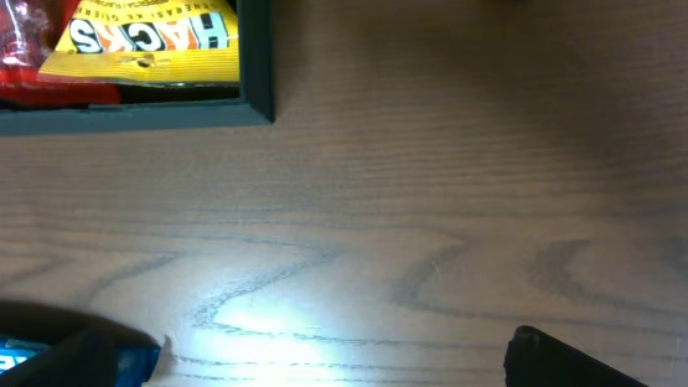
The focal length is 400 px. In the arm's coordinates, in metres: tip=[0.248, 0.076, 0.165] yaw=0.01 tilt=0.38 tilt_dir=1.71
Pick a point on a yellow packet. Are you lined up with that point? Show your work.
Yellow packet: at (145, 37)
Where the gripper would land: (323, 249)
Gap right in the picture ≈ -0.095 m
Gap up in the picture ≈ 0.120 m
Picture right, in the arm's axes = (cos(yaw), sin(yaw)) = (cos(0.01), sin(0.01)) = (1.000, 0.010)
Picture up, in the arm's axes = (-sin(yaw), cos(yaw)) = (-0.010, 1.000)
Move = gap right · picture right + gap up · picture up = -0.095 · (1.000, 0.010) + 0.120 · (-0.010, 1.000) = (-0.096, 0.119) m
Goal = tip + move = (0.248, 0.076) + (-0.096, 0.119) = (0.152, 0.195) m
Length of the move = √((-0.096)² + 0.119²) = 0.153 m
Lined up (within 0.02 m)? 0.153 ≥ 0.02, so no
